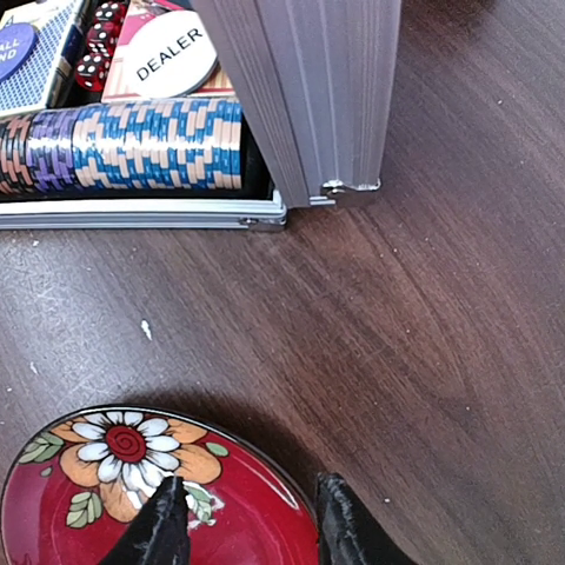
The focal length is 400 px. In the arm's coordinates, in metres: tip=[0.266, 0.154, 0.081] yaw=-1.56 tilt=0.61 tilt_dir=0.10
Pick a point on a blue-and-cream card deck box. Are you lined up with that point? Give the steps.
Blue-and-cream card deck box: at (28, 65)
Going straight down, the gripper lands at: (261, 447)
Offset right in the image ≈ -0.121 m
Offset up in the image ≈ 0.186 m
Image right, in the arm's axes = (cos(yaw), sin(yaw)) = (cos(-1.56), sin(-1.56)) = (0.011, -1.000)
Image up, in the arm's axes = (-sin(yaw), cos(yaw)) = (1.000, 0.011)
Move = offset right × image right + offset up × image up = -0.121 × (0.011, -1.000) + 0.186 × (1.000, 0.011) = (0.185, 0.123) m
New position = tip + move = (0.266, 0.154) + (0.185, 0.123) = (0.451, 0.277) m
Distance to move = √(0.185² + 0.123²) = 0.222 m
Lined up (within 0.02 m)? 0.222 ≥ 0.02, so no
